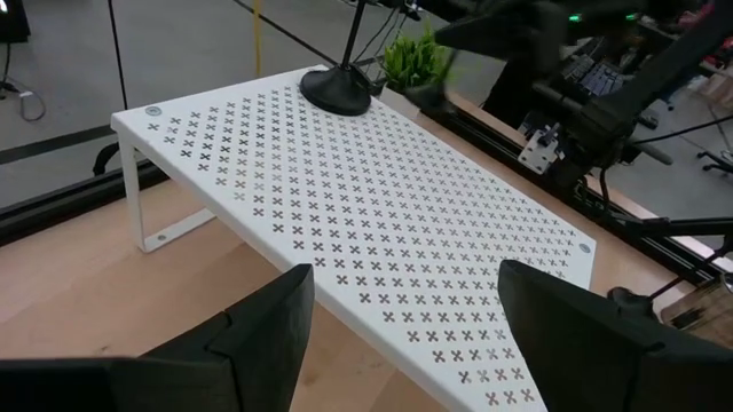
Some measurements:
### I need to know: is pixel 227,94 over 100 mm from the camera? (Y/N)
Y

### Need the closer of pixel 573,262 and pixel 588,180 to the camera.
Pixel 573,262 is nearer the lens.

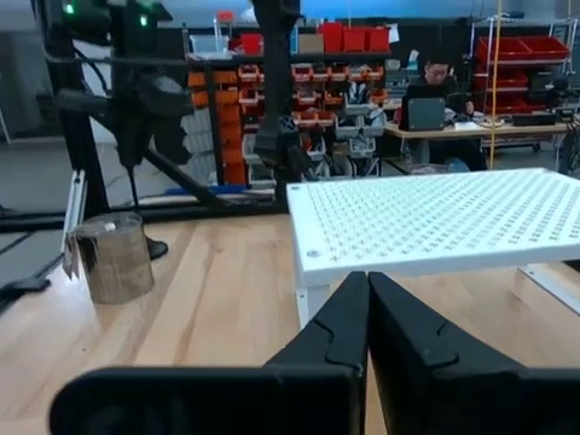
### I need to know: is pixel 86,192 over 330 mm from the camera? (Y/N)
Y

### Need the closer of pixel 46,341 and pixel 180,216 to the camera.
Pixel 46,341 is nearer the lens.

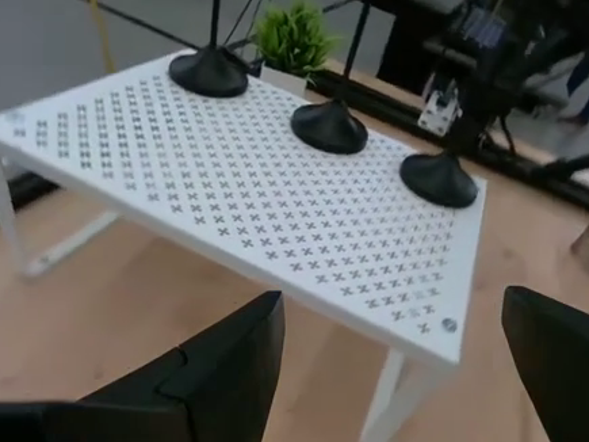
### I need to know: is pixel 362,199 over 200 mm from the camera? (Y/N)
Y

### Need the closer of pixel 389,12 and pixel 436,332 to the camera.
Pixel 436,332 is nearer the lens.

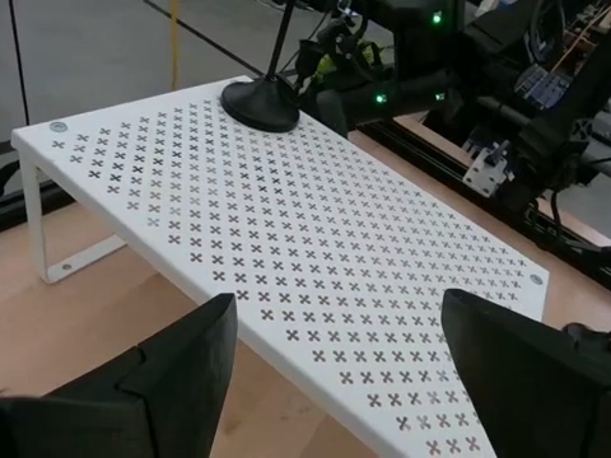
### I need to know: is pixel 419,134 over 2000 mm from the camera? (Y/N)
N

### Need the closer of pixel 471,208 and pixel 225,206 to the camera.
Pixel 225,206 is nearer the lens.

